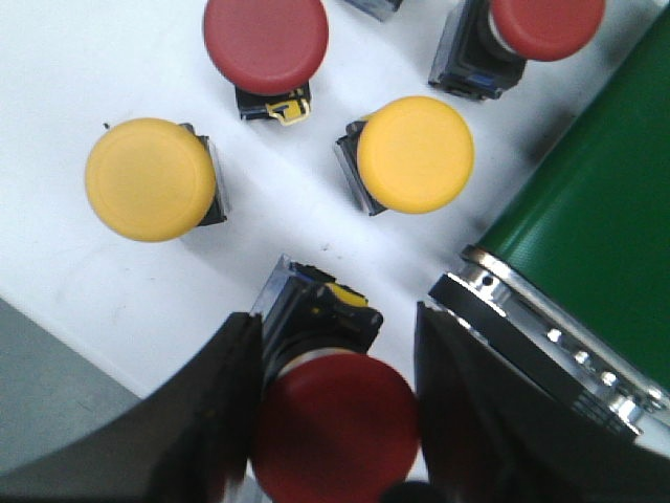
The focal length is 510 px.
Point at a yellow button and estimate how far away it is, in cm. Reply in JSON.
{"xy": [150, 170], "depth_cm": 15.7}
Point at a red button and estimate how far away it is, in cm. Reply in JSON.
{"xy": [266, 46], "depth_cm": 15.9}
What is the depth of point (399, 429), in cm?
11.2
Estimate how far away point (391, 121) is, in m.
0.164
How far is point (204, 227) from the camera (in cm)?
23.4
